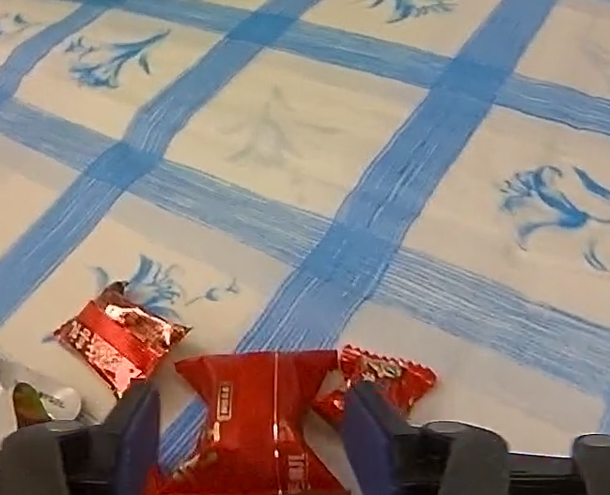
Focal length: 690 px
Input: For this image, determine the depth of the spot at pixel <228, 347>.
[1] 118 mm
[2] 238 mm
[3] 480 mm
Output: 2
Input: please estimate depth for the spot at pixel <69, 131>
[1] 179 mm
[2] 328 mm
Output: 2
Input: Please verify whether the lens is less than 500 mm from the spot at pixel <574, 337>.
[1] Yes
[2] No
Output: 1
Input: Tell me how far into the scene the spot at pixel <260, 177> sits, measured from the camera.
[1] 287 mm
[2] 196 mm
Output: 1
Input: How far back from the lens is the spot at pixel <200, 229>?
[1] 1021 mm
[2] 274 mm
[3] 529 mm
[4] 1973 mm
Output: 2
Input: how far between the spot at pixel <273, 172> and the spot at pixel <71, 162>
[1] 208 mm
[2] 440 mm
[3] 99 mm
[4] 47 mm
Output: 3
Input: Is the gap between the camera and the spot at pixel <273, 172> smaller than 190 mm?
[1] No
[2] Yes
Output: 1
